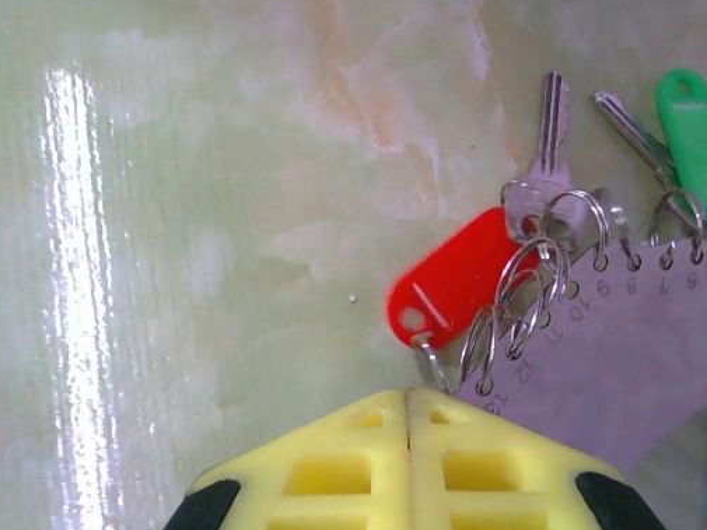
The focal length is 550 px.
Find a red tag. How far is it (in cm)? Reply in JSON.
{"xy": [438, 297], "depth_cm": 14.4}
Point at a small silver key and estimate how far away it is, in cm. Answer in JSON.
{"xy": [528, 195], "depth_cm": 15.2}
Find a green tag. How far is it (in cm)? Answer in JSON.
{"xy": [699, 143], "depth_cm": 15.5}
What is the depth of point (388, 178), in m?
0.152
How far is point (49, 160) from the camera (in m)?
0.143
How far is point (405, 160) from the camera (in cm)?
15.3
